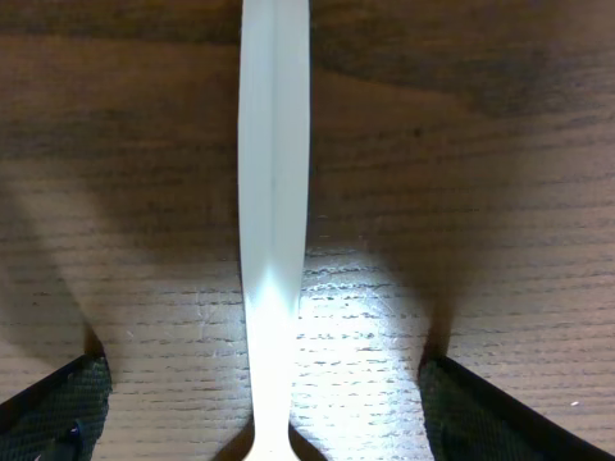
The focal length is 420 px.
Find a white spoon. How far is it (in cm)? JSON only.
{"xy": [274, 64], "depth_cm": 6.6}
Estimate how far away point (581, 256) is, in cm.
8.3
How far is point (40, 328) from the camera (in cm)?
9.2
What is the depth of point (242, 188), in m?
0.076
